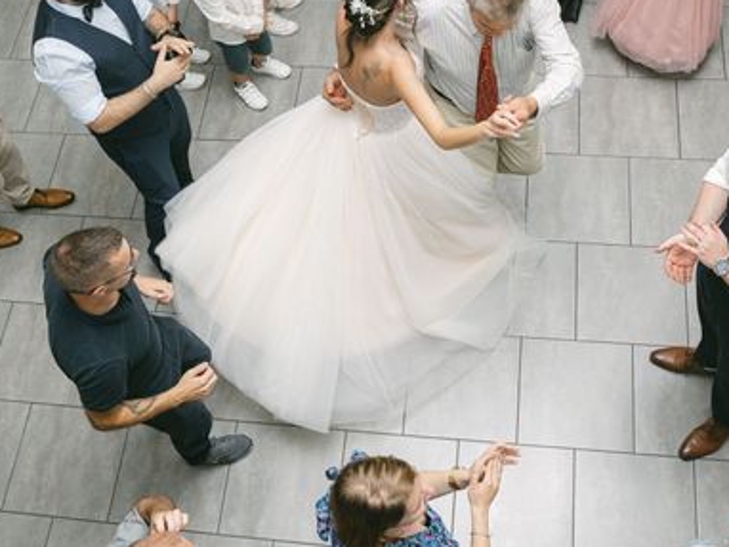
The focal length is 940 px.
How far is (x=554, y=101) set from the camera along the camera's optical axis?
3311 millimetres

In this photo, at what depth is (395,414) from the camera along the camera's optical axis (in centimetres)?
386

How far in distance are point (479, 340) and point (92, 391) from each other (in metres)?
1.64

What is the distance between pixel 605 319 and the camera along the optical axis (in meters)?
3.99

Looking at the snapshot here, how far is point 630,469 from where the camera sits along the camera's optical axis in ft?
12.0

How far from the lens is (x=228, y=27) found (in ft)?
14.0

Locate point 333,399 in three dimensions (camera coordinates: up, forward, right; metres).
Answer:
(-0.49, 3.76, -0.12)

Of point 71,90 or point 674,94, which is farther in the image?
point 674,94

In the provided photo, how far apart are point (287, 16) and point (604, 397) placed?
2639 millimetres

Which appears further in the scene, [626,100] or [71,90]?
[626,100]

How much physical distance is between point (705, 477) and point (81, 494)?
247cm

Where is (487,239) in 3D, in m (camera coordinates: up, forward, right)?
(0.15, 3.92, 0.52)

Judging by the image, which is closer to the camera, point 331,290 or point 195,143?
point 331,290

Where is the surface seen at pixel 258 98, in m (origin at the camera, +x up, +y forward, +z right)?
(0.89, 4.70, -0.54)

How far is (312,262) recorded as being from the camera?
12.0 feet

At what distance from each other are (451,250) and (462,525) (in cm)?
107

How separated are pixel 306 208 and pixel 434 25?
2.81 feet

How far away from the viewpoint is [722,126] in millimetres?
4364

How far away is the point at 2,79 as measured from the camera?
5.09 metres

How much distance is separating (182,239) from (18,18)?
230cm

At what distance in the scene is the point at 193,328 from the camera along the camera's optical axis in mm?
3932
